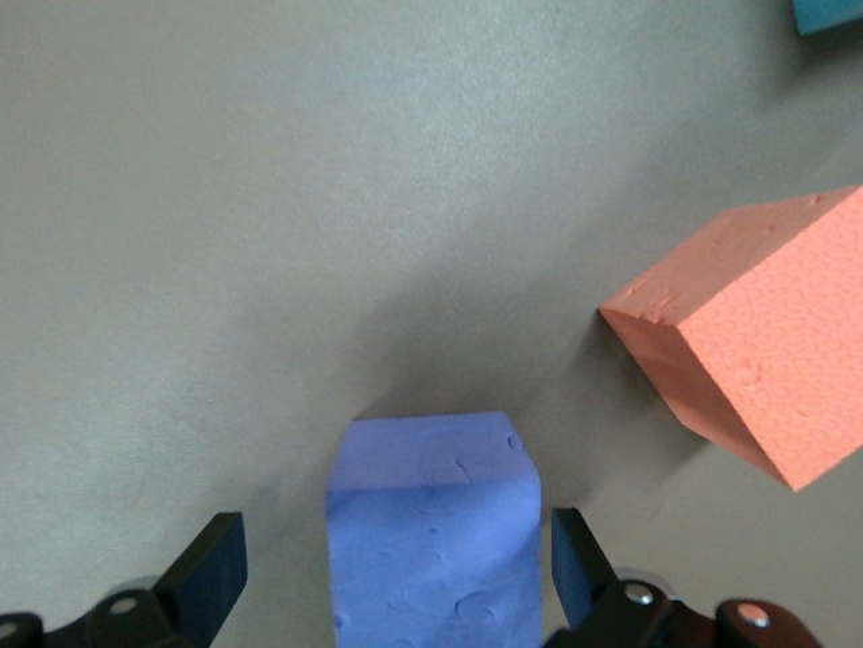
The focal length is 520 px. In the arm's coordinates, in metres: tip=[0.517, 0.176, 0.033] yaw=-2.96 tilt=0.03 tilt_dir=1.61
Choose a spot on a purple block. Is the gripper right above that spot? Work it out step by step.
Purple block: at (434, 533)
Where the gripper would land: (400, 516)
Error right in the image ≈ 0.011 m
Error up in the image ≈ 0.004 m
Image right, in the arm's axes = (cos(yaw), sin(yaw)) = (cos(-2.96), sin(-2.96)) = (-0.984, -0.181)
Image up, in the arm's axes = (-sin(yaw), cos(yaw)) = (0.181, -0.984)
Move = error right × image right + error up × image up = 0.011 × (-0.984, -0.181) + 0.004 × (0.181, -0.984) = (-0.010, -0.006) m
Target = tip + move = (0.517, 0.176) + (-0.010, -0.006) = (0.507, 0.170) m
Length of the move = √((-0.010)² + (-0.006)²) = 0.012 m
Lined up (within 0.02 m)? 0.012 < 0.02, so yes
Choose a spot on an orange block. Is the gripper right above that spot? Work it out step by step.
Orange block: at (757, 350)
Where the gripper would land: (400, 516)
Error right in the image ≈ 0.097 m
Error up in the image ≈ 0.055 m
Image right, in the arm's axes = (cos(yaw), sin(yaw)) = (cos(-2.96), sin(-2.96)) = (-0.984, -0.181)
Image up, in the arm's axes = (-sin(yaw), cos(yaw)) = (0.181, -0.984)
Move = error right × image right + error up × image up = 0.097 × (-0.984, -0.181) + 0.055 × (0.181, -0.984) = (-0.085, -0.072) m
Target = tip + move = (0.517, 0.176) + (-0.085, -0.072) = (0.432, 0.104) m
Length of the move = √((-0.085)² + (-0.072)²) = 0.111 m
Lined up (within 0.02 m)? 0.111 ≥ 0.02, so no
